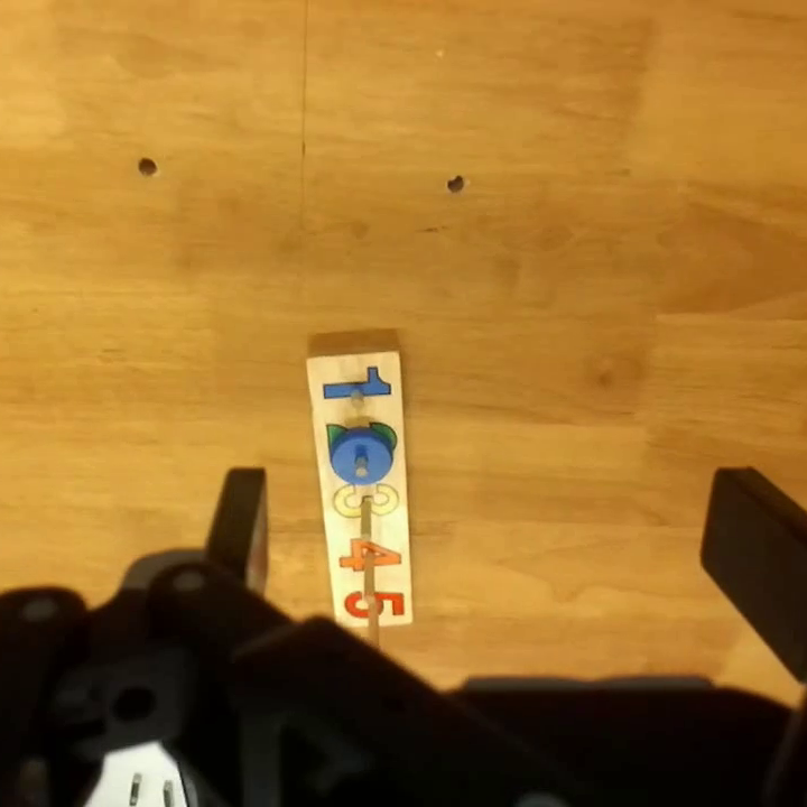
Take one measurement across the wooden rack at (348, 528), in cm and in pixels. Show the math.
True size ≈ 5.4 cm
Opposite edges: (321, 492), (407, 487)
Size in the image = √((407 - 321)² + (492 - 487)²) = 86 px
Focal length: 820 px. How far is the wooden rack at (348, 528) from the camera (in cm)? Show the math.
Depth = focal length · true size / size in the image = 820 · 5.4 / 86 = 51.5 cm
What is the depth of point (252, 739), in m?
0.095
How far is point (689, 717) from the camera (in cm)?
9.1
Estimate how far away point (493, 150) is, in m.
0.421
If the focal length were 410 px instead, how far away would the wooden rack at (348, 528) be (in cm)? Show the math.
Depth = focal length · true size / size in the image = 410 · 5.4 / 86 = 25.7 cm
